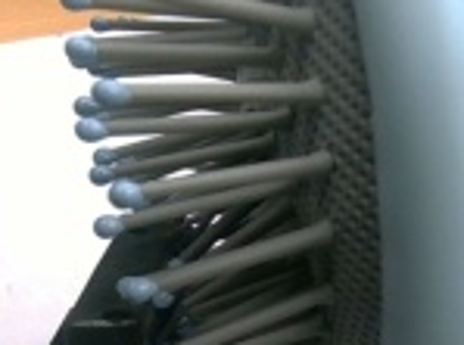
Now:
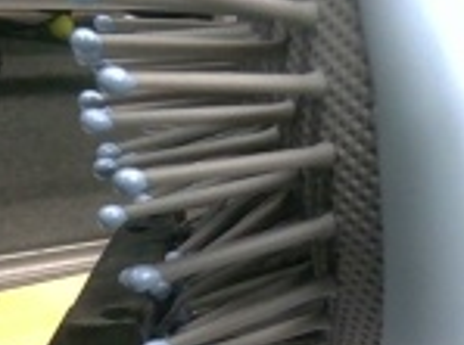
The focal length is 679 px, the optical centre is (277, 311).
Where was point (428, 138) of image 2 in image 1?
moved
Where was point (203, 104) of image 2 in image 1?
moved
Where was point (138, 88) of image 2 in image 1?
moved
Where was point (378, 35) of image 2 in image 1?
moved
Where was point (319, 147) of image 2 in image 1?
moved
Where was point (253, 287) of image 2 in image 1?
moved
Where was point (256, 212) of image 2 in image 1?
moved
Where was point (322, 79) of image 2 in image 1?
moved
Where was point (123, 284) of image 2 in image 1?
on the gripper
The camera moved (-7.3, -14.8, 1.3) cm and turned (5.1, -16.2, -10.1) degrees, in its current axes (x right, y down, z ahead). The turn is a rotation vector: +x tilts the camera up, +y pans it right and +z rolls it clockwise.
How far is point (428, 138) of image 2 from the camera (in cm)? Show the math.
In image 1: it moved, so can't triangulate
Estimated depth ≈ 6.3 cm
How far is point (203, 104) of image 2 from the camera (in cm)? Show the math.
In image 1: it moved, so can't triangulate
Estimated depth ≈ 8.1 cm
